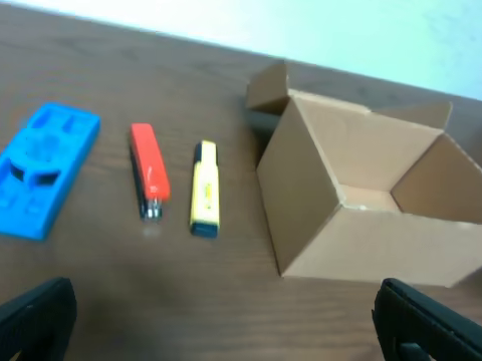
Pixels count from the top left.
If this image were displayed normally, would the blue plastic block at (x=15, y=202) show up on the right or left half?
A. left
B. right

A

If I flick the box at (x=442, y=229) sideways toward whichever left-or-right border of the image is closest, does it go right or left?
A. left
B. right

B

